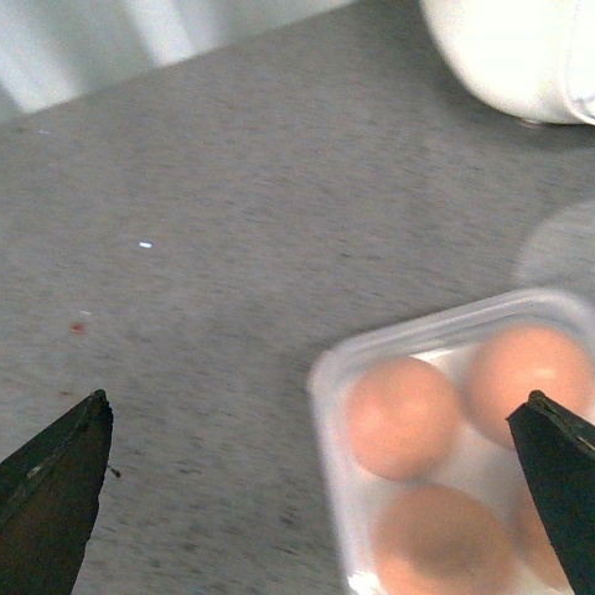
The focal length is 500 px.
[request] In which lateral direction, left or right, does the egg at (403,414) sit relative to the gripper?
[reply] My answer: right.
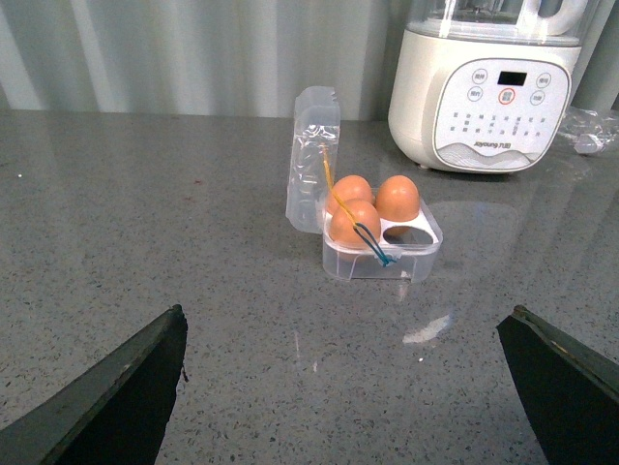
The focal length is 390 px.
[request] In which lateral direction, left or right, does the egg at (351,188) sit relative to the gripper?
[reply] My answer: right.
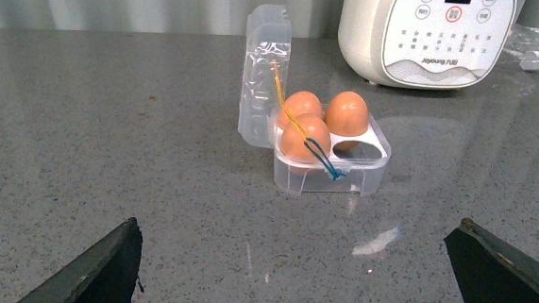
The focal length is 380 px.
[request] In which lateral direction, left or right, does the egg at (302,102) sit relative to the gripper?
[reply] My answer: right.
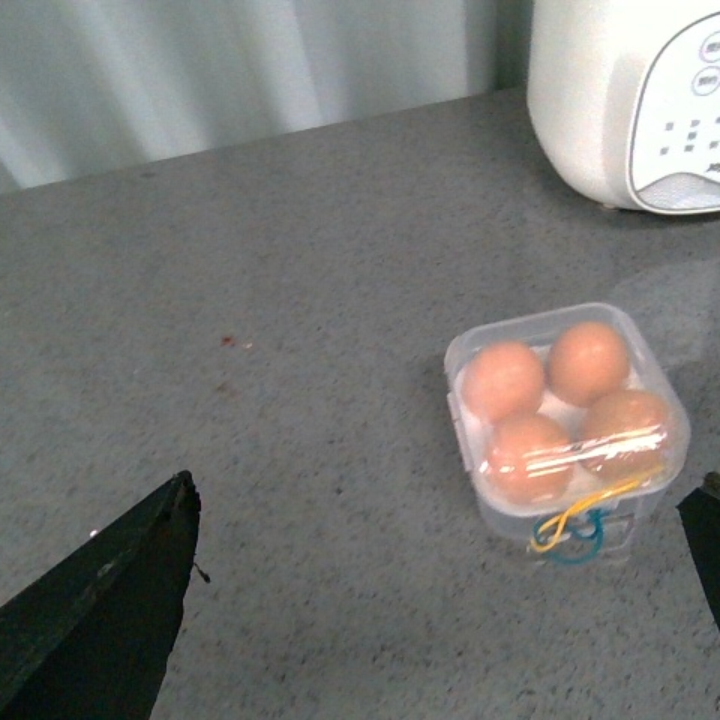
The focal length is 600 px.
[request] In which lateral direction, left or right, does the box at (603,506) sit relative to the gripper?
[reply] My answer: right.
